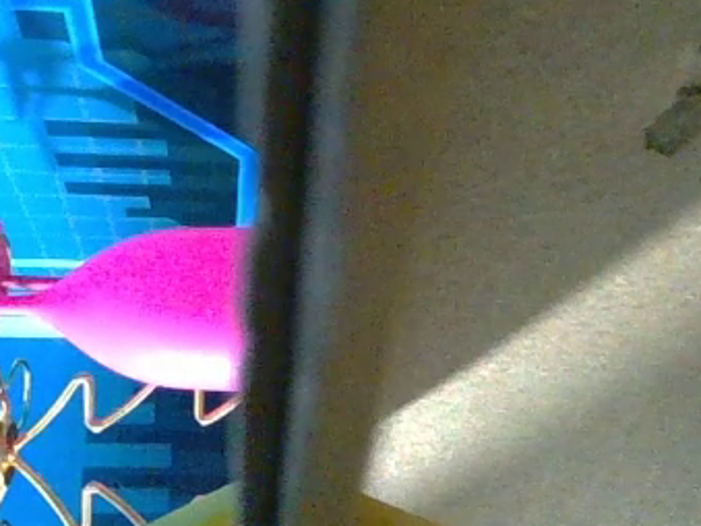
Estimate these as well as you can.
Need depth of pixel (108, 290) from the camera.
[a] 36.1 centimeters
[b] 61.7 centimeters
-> a
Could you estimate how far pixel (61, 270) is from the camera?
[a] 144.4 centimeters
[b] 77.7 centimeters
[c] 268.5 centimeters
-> b
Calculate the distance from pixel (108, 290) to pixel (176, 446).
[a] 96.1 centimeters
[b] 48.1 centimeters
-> b
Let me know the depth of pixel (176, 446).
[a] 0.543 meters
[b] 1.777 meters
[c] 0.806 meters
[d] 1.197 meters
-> c
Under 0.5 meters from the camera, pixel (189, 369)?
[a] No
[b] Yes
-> b
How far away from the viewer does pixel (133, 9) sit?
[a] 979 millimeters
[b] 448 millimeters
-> b
